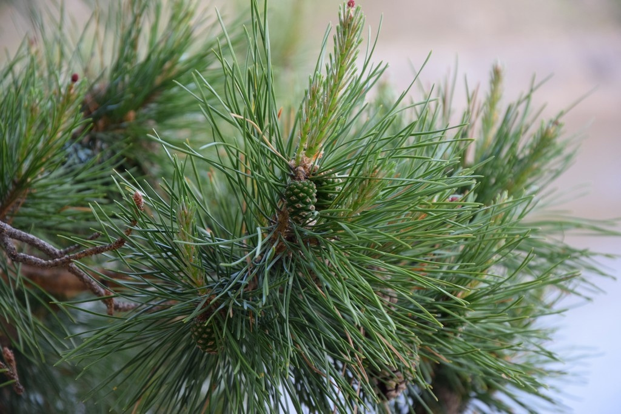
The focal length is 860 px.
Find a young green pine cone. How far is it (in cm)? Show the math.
Location: (301, 200)
Endpoints: (299, 224), (302, 180)
Span in the image = sqrt((302 - 299)^2 + (224 - 180)^2) = 44 px
Physical span: about 2.8 cm
Distance = focal length * physical span / span in the image = 860 * 2.8 / 44 = 54.7 cm
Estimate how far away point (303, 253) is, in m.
0.553
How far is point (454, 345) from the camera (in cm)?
62.0
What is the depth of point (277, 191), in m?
0.556
